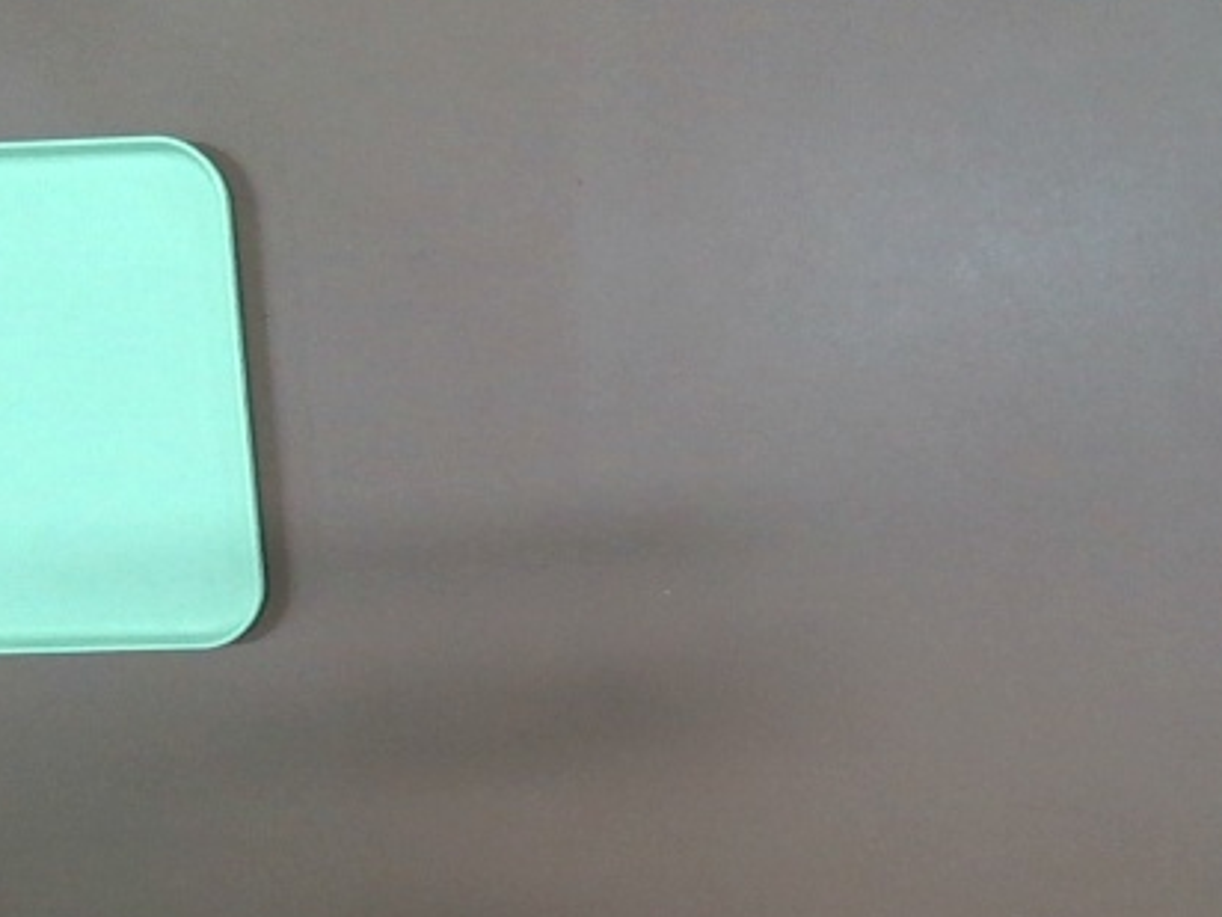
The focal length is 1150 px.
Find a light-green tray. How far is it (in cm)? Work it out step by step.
Location: (28, 482)
Edges: (17, 144), (30, 651)
Size in the image = sqrt((30 - 17)**2 + (651 - 144)**2) = 507 px
True size ~ 26.9 cm
Distance = focal length * true size / size in the image = 1150 * 26.9 / 507 = 61.0 cm
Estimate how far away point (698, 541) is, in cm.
60.7
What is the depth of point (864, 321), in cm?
58.7
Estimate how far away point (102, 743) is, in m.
0.635
